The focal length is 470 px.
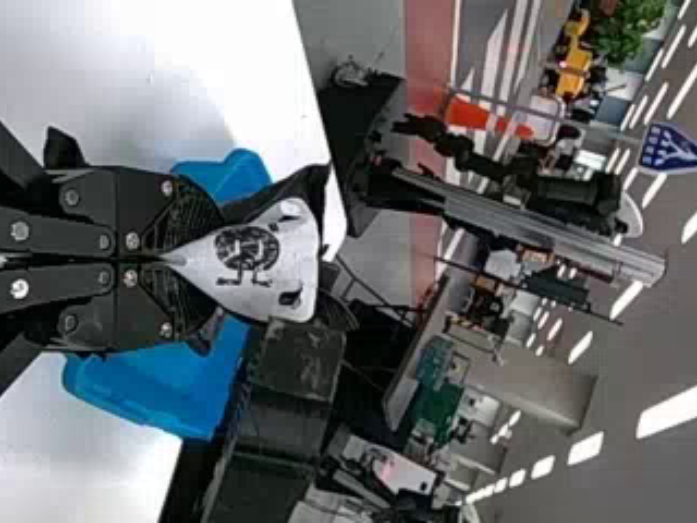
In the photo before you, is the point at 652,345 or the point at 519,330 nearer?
the point at 652,345

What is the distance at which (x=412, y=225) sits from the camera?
445.0 cm

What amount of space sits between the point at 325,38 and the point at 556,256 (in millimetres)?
1377

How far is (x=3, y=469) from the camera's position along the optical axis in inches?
15.81

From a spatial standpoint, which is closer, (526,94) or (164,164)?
(164,164)

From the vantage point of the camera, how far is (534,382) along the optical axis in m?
6.36

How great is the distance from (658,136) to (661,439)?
2568mm

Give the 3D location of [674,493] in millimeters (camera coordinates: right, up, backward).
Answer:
(2402, -1716, -3328)

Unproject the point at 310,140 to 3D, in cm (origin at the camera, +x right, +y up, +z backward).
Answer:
(-5.1, 16.5, -64.5)

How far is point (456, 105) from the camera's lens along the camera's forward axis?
154.14 inches

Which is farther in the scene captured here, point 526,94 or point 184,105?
point 526,94

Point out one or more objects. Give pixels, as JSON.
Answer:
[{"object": "black packet", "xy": [262, 258]}]

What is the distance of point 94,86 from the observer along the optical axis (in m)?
0.35

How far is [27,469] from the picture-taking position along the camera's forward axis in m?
0.42

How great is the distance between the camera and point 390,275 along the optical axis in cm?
439.3

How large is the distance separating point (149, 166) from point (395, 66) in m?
2.58

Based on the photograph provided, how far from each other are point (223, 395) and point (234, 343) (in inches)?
2.72

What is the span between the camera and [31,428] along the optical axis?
0.41m
